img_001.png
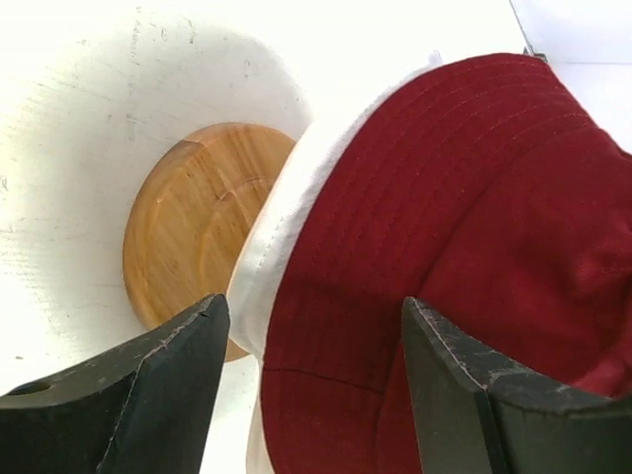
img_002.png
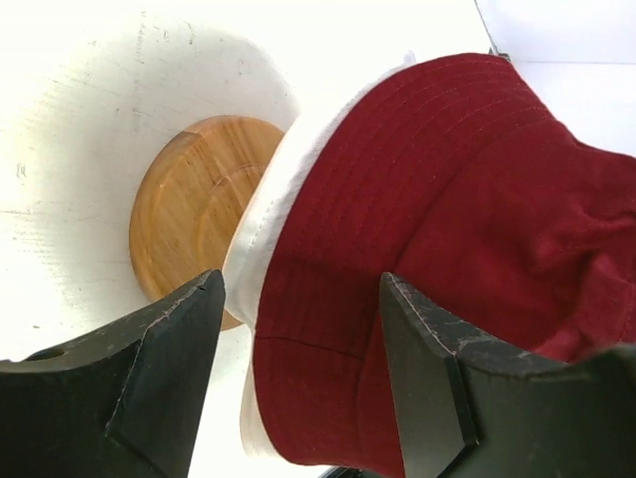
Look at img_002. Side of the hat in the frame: right.
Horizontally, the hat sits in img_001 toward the right.
